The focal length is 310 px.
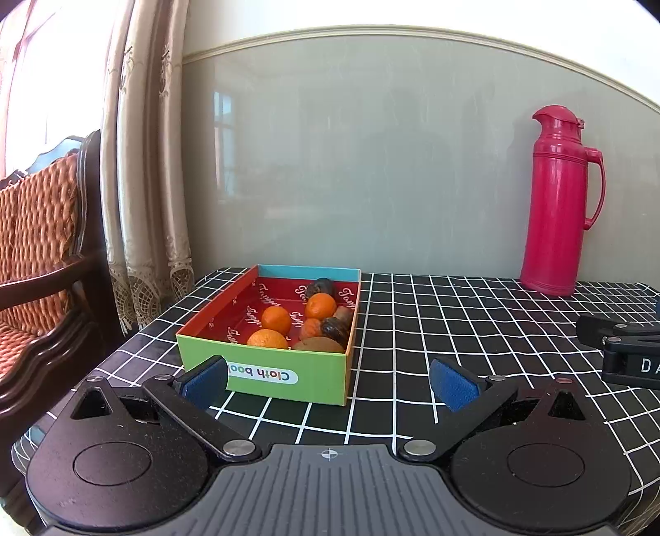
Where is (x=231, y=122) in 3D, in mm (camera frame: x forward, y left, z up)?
(618, 230, 377)

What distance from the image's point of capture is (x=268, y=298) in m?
0.503

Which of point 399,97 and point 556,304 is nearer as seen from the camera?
point 556,304

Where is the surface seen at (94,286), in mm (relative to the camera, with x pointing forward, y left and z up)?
(602, 586, -3)

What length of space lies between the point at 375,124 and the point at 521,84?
0.369m

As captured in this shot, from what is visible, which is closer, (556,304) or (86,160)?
(556,304)

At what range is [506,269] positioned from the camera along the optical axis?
2.069 ft

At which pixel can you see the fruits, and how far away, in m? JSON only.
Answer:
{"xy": [276, 320], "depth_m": 0.370}

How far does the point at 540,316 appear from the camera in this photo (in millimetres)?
433

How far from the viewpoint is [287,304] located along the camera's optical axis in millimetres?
486

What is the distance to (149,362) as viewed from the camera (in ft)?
1.052

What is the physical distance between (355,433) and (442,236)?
50.8 centimetres

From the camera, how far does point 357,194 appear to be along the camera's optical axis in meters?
0.636

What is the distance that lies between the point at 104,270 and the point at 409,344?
28.16 inches

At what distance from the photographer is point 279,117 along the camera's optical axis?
60.3 cm

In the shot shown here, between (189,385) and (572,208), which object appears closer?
(189,385)

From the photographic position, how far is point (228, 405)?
267 mm

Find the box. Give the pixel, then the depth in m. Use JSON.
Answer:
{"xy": [289, 371], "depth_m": 0.262}

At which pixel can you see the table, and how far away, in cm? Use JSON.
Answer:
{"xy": [454, 330], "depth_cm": 41.0}

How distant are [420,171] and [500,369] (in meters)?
0.443
